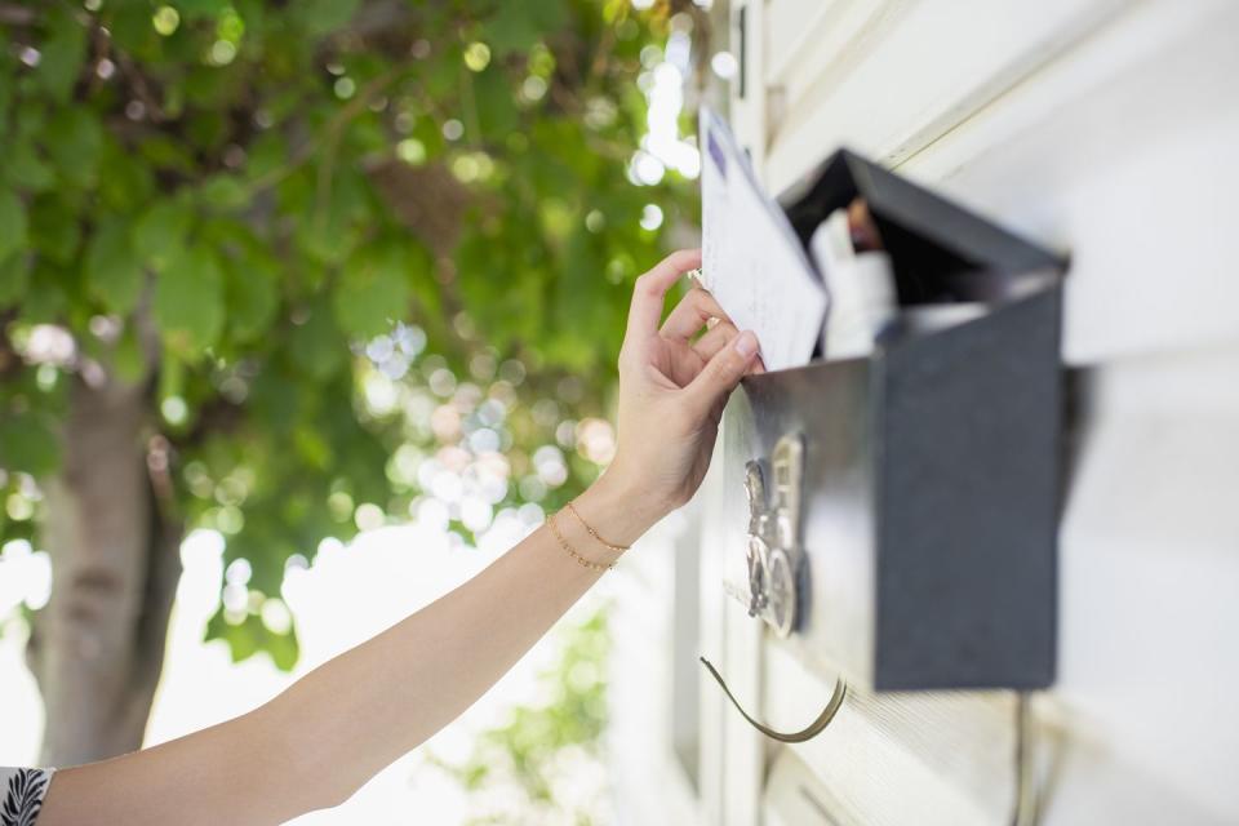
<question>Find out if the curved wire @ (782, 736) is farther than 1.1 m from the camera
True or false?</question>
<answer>false</answer>
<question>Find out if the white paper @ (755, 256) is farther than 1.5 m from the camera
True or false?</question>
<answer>false</answer>
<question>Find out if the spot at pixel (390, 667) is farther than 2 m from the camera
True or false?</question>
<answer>false</answer>
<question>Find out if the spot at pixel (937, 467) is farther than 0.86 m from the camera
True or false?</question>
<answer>false</answer>
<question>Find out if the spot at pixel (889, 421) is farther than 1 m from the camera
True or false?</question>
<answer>false</answer>
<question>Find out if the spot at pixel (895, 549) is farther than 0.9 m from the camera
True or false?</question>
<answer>false</answer>
